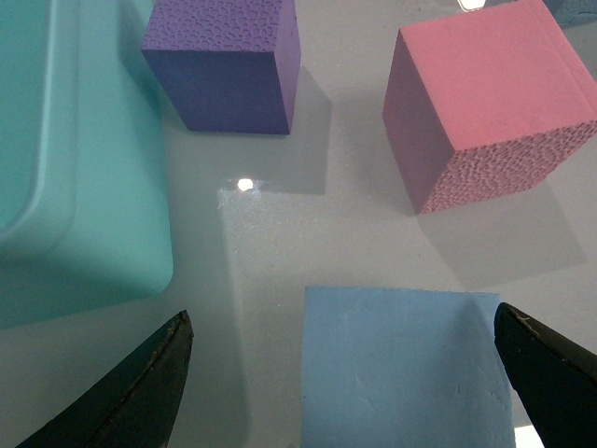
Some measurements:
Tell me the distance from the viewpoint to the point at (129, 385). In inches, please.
roughly 2.8 inches
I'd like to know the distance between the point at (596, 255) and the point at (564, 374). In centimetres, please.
roughly 13.3 centimetres
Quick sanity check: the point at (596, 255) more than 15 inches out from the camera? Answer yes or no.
no
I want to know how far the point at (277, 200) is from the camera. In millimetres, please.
roughly 198 millimetres
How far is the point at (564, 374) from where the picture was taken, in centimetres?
roughly 7.6 centimetres
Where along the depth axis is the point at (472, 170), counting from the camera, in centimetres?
roughly 14.6 centimetres
